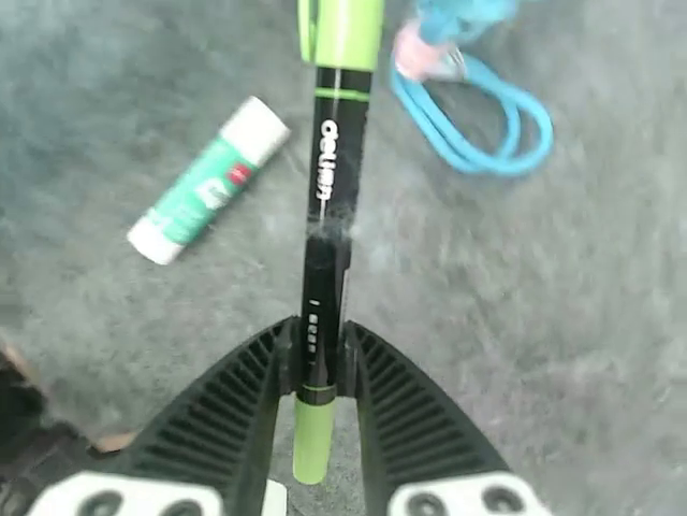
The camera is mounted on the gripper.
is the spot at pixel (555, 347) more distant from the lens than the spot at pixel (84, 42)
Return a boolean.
true

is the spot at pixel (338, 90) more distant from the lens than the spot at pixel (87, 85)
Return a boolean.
false

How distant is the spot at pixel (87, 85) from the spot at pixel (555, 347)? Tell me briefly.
25.4 centimeters or so.

